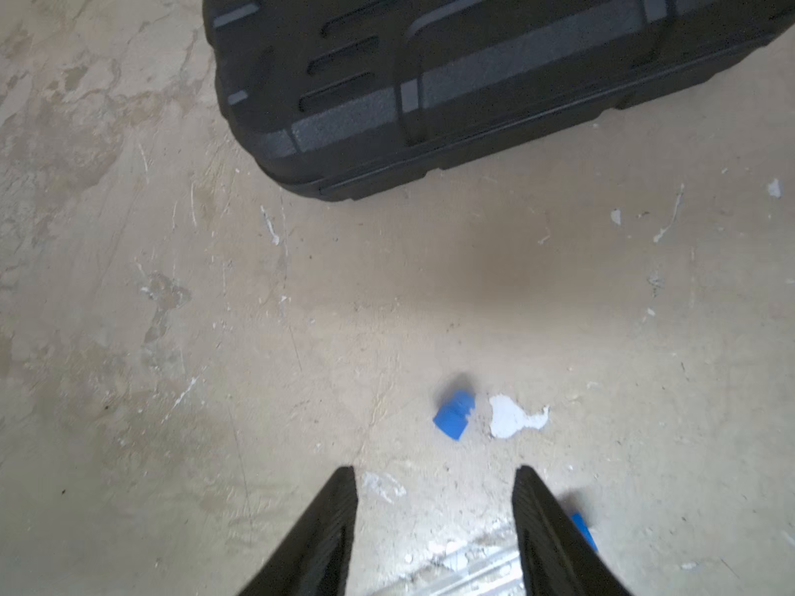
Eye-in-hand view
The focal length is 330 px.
Query: Based on the hand-eye camera, up or down to aim at the black case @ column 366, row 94?
Result: up
Query: Is the black case leftward or rightward of the gripper?
Result: left
Query: How far must I push the gripper forward so the fingertips line up with the black case? In centimetres, please.
Result: 8.3
